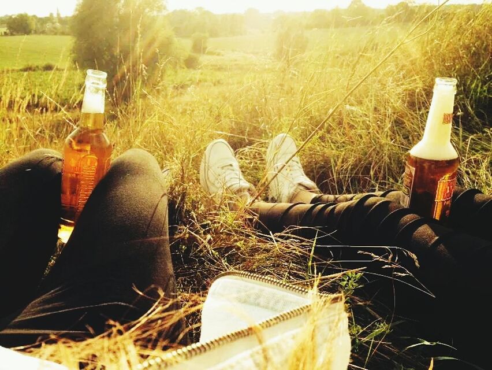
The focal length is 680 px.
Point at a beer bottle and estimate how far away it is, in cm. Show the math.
Pixel: (85, 152)
Edge pixels: (65, 240), (101, 71)
Span in the image = sqrt((101 - 65)^2 + (240 - 71)^2) = 173 px
True span: about 26.0 cm
Distance = focal length * true span / span in the image = 680 * 26.0 / 173 = 102.2 cm
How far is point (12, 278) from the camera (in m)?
0.96
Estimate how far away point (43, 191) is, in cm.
104.4
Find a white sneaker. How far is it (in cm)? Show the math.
Pixel: (288, 172)
Edge pixels: (278, 134), (291, 200)
Span in the image = sqrt((291 - 278)^2 + (200 - 134)^2) = 67 px
True span: about 15.2 cm
Distance = focal length * true span / span in the image = 680 * 15.2 / 67 = 154.3 cm
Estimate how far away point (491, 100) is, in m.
1.71
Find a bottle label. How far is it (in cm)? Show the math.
Pixel: (86, 179)
Edge pixels: (80, 211), (90, 154)
Span in the image = sqrt((90 - 80)^2 + (211 - 154)^2) = 58 px
True span: about 8.7 cm
Distance = focal length * true span / span in the image = 680 * 8.7 / 58 = 102.0 cm
